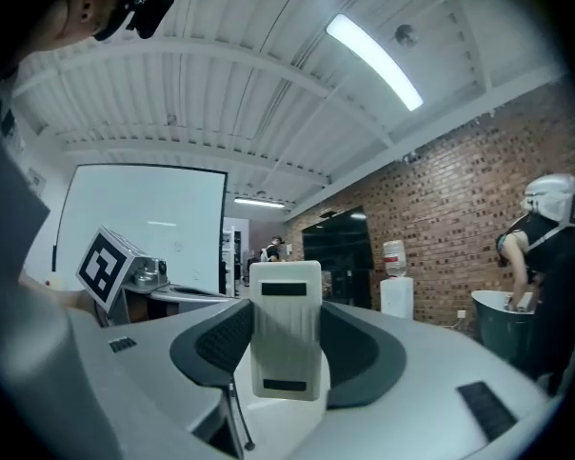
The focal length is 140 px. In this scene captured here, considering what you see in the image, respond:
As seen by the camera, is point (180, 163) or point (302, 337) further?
point (180, 163)

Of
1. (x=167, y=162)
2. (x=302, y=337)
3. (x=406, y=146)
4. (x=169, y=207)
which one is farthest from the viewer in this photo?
(x=167, y=162)

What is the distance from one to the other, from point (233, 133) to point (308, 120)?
1.014 meters

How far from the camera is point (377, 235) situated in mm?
1840

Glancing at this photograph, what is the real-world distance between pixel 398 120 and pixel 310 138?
1.207m

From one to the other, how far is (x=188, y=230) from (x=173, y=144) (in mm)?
1875

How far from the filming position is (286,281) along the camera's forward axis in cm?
9.6

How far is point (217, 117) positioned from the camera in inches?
54.42

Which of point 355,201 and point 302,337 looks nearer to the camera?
point 302,337

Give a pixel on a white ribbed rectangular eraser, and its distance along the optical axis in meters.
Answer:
(287, 328), 0.087 meters

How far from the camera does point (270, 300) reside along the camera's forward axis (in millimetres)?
94

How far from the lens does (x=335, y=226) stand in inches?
67.73

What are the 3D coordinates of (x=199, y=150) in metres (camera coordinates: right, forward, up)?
(-1.269, 1.751, 1.158)

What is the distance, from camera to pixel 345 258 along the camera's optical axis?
1.575m

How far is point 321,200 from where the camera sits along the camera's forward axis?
2918mm

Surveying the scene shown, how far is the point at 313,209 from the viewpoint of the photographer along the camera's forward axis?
3.151 meters

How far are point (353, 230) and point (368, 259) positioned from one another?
1.163 ft

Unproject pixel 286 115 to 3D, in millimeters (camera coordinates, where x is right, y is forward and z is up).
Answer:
(-19, 1442, 1340)
